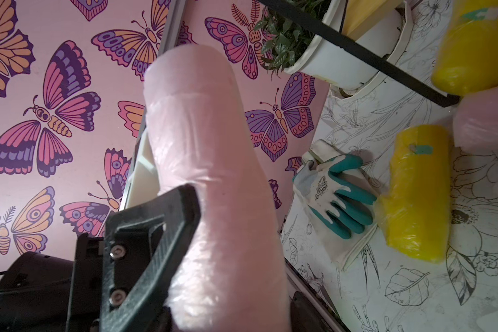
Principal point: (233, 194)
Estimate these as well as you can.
Operator: Give me the signed offset of the glove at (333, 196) from the camera along each of the axes x right, y down, z forward, in metres.
Robot: (0.174, 0.009, 0.374)
